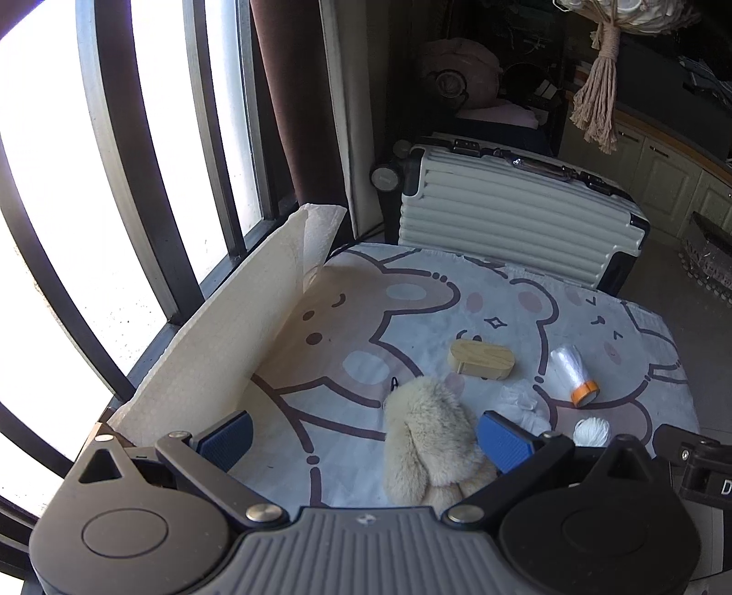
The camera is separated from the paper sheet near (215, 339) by 34.8 cm.
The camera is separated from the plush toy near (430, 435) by 32.3 cm.
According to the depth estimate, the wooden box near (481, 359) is 44.0 cm from the camera.
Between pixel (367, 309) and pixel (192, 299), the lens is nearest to pixel (192, 299).
